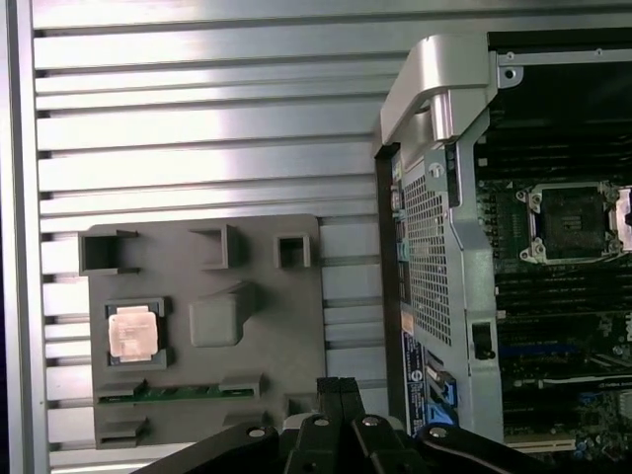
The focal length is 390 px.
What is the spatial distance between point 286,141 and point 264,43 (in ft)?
0.328

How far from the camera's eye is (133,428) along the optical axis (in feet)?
1.131

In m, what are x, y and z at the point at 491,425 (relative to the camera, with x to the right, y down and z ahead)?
(0.094, 0.098, 0.206)

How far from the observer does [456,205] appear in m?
0.225

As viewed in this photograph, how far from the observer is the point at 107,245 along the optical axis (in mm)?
361

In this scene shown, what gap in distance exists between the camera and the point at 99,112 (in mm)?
379

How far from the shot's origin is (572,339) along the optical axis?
36.0cm

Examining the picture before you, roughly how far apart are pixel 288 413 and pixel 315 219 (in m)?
0.180

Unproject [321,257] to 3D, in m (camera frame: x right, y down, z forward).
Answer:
(0.007, 0.016, 0.377)

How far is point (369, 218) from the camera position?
380mm

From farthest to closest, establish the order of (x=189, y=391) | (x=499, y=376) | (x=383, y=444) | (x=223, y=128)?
(x=223, y=128)
(x=189, y=391)
(x=499, y=376)
(x=383, y=444)

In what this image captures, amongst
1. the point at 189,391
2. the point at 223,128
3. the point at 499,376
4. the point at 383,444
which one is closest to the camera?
the point at 383,444

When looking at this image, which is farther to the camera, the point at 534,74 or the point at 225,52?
the point at 225,52

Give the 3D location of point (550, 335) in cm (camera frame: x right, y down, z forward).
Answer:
(21.8, 8.7, 35.8)

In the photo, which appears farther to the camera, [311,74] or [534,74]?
[311,74]

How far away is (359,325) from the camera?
14.80 inches

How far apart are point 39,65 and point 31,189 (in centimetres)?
12.1

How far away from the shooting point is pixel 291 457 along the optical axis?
0.089 metres

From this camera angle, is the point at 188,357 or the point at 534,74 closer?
the point at 534,74

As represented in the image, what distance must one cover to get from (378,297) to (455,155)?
7.22 inches

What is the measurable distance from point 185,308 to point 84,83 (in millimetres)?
241

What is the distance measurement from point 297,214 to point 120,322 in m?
0.187

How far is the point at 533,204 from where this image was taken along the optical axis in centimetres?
35.9
